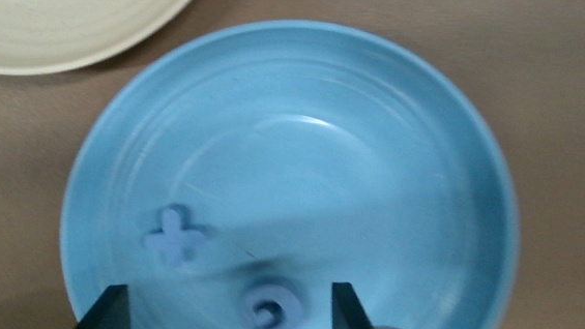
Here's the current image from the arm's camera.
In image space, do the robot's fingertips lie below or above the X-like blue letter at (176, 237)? The robot's fingertips appear below the X-like blue letter at (176, 237) in the frame.
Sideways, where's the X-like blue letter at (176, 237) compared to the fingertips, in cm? 2.8 cm to the left.
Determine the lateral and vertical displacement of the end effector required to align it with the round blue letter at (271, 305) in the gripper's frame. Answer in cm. Go 1.9 cm to the right and 2.3 cm down.
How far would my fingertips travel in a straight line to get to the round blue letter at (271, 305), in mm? 46 mm in a straight line.
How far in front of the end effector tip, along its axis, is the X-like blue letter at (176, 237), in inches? 1.4 in or so.
